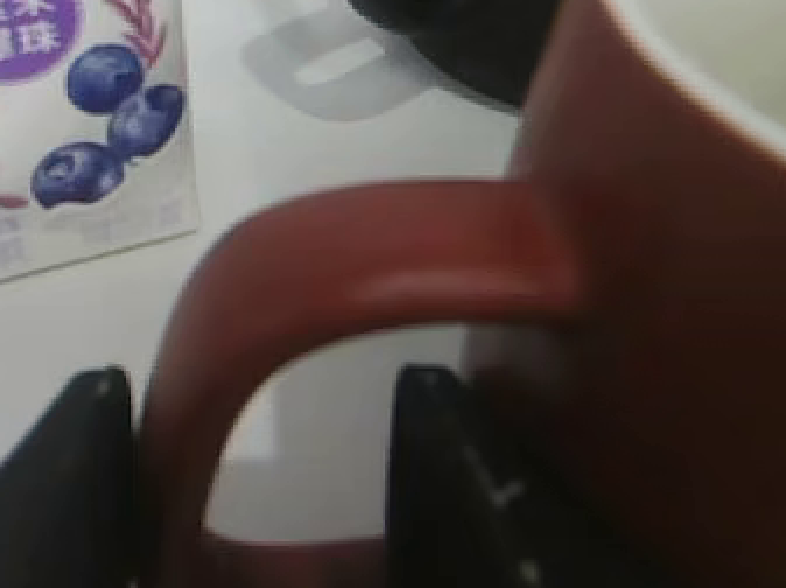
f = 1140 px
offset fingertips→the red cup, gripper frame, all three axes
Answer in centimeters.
3cm right / 4cm up / 3cm back
